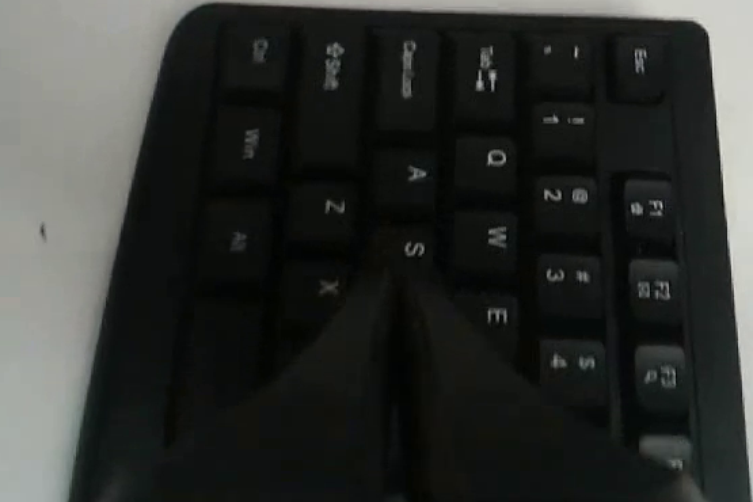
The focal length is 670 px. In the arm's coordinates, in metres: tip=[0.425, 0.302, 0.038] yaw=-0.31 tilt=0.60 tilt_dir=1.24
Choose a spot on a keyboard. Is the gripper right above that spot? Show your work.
Keyboard: at (529, 158)
Spot straight below the gripper: (387, 342)
Gap right in the picture ≈ 0.032 m
Gap up in the picture ≈ 0.044 m
Picture right, in the arm's axes = (cos(yaw), sin(yaw)) = (cos(-0.31), sin(-0.31)) = (0.952, -0.305)
Picture up, in the arm's axes = (-sin(yaw), cos(yaw)) = (0.305, 0.952)
Move = gap right * picture right + gap up * picture up = 0.032 * (0.952, -0.305) + 0.044 * (0.305, 0.952) = (0.044, 0.032) m
Goal = tip + move = (0.425, 0.302) + (0.044, 0.032) = (0.469, 0.334) m
Length of the move = sqrt(0.044^2 + 0.032^2) = 0.054 m
Lined up (within 0.02 m)? 0.054 >= 0.02, so no
